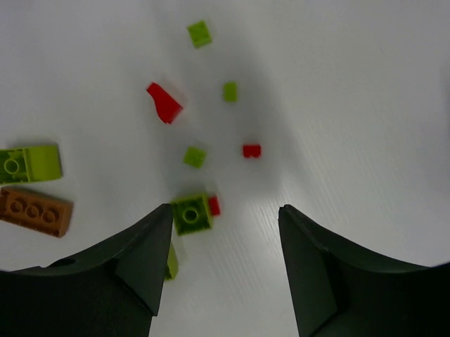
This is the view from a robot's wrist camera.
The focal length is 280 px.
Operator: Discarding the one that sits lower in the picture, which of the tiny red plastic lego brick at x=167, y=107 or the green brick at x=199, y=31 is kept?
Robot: The green brick
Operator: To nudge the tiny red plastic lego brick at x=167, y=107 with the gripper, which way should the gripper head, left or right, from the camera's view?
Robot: Left
